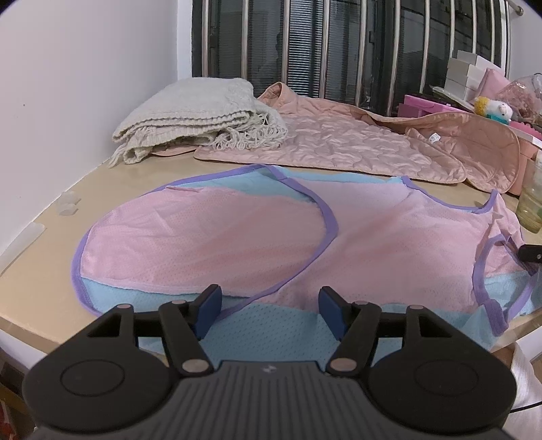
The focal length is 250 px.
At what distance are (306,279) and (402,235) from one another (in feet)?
0.384

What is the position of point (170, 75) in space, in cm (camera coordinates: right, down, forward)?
(-34.6, -54.0, 71.8)

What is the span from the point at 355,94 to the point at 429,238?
762mm

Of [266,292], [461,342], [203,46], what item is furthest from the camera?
[203,46]

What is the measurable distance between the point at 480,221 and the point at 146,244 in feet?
1.278

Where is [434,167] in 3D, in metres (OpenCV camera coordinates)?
(0.328, -0.125, 0.418)

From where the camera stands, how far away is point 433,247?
0.680ft

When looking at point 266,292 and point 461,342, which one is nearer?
point 461,342

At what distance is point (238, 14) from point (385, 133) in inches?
24.51

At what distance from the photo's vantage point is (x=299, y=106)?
76.2cm

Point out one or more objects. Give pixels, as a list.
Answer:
- beige table [41, 271]

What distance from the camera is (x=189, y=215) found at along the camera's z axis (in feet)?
0.833

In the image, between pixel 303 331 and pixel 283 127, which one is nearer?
pixel 303 331

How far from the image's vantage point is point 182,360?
0.197 feet

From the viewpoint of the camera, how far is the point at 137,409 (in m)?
0.040

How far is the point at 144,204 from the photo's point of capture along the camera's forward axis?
273 mm

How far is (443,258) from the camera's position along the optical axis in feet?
0.641

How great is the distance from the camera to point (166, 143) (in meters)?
0.434
